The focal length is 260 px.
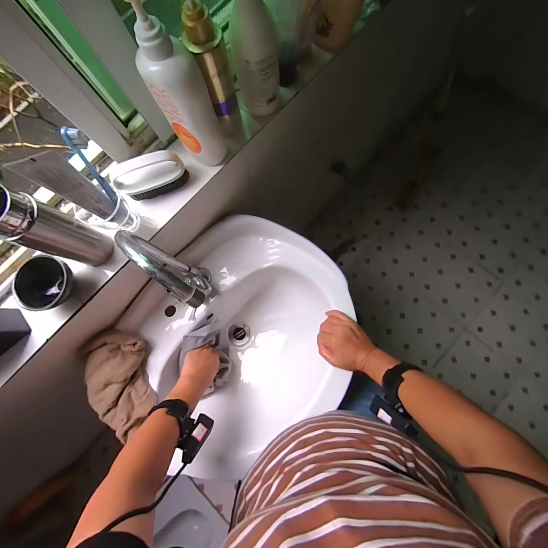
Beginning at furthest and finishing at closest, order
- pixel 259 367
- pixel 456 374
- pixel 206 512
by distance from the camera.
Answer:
pixel 456 374 > pixel 206 512 > pixel 259 367

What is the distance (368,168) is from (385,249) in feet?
1.42

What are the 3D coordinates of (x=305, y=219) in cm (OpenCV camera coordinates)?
(15.8, -27.0, 128.5)

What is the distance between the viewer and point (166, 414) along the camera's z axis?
0.42 metres

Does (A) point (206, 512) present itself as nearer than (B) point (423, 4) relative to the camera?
No

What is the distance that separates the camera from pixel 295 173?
1.17 metres

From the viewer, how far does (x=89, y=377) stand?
51.4cm

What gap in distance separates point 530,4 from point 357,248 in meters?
1.15

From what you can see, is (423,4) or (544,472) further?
(423,4)

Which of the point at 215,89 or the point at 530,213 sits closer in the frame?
the point at 215,89

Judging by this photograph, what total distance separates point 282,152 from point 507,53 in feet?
3.42

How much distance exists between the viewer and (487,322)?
4.100 feet

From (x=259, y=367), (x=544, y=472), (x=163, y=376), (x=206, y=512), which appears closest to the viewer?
(x=544, y=472)

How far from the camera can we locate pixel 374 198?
138.9 centimetres

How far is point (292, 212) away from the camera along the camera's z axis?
125.9cm

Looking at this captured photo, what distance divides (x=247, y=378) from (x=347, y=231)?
97.2 cm

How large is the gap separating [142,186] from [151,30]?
223 mm

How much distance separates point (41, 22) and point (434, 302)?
5.057 ft

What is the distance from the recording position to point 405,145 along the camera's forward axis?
3.999 ft

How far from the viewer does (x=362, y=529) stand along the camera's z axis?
207 mm

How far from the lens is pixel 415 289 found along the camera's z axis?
1.31 metres

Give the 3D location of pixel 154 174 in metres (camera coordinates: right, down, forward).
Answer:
(-0.203, -0.170, 0.439)

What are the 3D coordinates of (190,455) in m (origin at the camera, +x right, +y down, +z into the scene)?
(-0.134, 0.290, 0.412)
